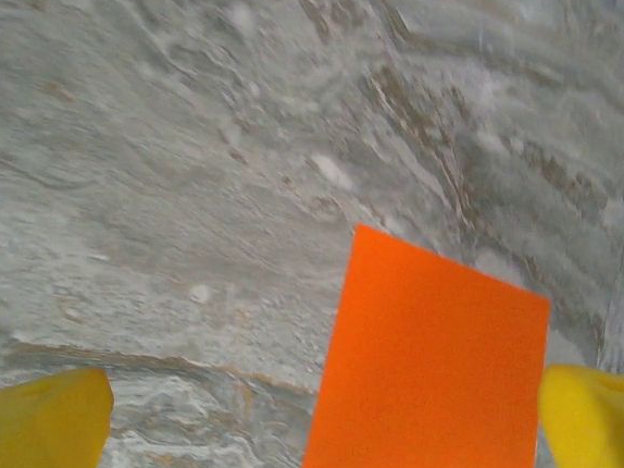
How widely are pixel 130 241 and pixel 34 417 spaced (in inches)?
6.34

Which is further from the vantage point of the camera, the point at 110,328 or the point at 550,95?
the point at 550,95

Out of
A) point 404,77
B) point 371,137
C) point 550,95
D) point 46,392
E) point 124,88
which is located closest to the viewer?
point 46,392

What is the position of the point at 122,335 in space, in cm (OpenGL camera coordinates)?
(-9.5, -5.1, -21.5)

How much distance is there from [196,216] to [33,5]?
0.13 meters

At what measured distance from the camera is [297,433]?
9.73 inches

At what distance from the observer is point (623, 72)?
45.7 centimetres

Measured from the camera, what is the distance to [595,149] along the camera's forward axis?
41.5 centimetres

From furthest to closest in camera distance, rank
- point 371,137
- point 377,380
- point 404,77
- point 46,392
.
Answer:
point 404,77 > point 371,137 > point 377,380 > point 46,392

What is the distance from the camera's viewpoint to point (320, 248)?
0.27 meters

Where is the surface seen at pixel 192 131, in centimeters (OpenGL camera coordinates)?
(-6.8, 5.9, -24.4)

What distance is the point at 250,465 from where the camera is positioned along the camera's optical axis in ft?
0.77

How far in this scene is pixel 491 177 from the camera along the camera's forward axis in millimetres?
345

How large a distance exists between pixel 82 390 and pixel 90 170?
0.536 ft

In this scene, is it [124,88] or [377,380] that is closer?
[124,88]

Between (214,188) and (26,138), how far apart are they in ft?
0.31

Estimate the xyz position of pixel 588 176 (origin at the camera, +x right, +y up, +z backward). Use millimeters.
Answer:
(266, 55, -403)

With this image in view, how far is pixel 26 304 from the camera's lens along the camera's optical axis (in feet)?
0.65

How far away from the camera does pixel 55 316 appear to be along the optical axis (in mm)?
204

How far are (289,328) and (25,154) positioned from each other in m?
0.17

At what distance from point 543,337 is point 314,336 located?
0.21 metres

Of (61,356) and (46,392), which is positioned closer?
(46,392)

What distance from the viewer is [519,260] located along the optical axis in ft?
1.14
